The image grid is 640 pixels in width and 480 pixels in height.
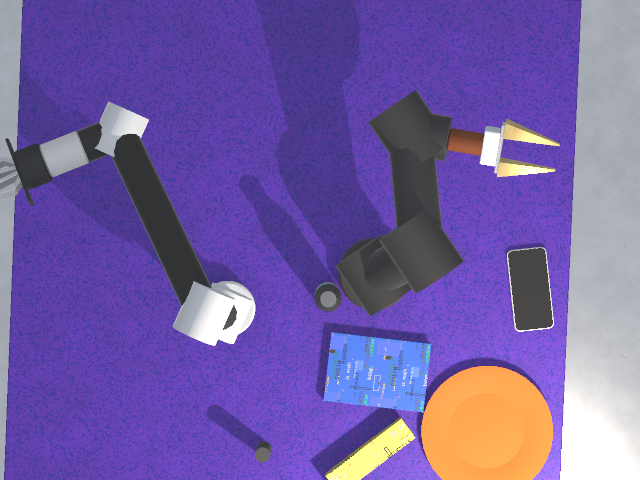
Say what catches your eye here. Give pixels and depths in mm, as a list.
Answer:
- book (377, 372): 3415 mm
- plate (487, 426): 3432 mm

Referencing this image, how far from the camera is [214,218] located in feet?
11.249

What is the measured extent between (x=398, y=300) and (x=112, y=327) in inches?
21.96

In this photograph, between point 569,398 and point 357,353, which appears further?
point 569,398

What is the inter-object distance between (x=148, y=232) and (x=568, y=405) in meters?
1.363

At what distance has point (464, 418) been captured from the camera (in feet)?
11.259

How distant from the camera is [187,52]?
342.3 centimetres

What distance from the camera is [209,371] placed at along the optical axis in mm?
3434

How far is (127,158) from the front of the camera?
3.181 meters

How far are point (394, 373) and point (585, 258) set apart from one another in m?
0.854

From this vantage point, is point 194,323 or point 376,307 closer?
point 194,323

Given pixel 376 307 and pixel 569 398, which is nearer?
pixel 376 307

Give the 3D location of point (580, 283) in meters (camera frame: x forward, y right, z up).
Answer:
(4.096, 0.604, -0.101)

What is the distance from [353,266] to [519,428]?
0.477 metres

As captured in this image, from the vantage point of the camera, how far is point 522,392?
11.231ft

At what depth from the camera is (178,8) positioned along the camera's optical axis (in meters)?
3.422

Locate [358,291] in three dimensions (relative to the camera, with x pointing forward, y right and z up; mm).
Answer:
(3304, 72, -96)

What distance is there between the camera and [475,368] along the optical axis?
11.215 ft
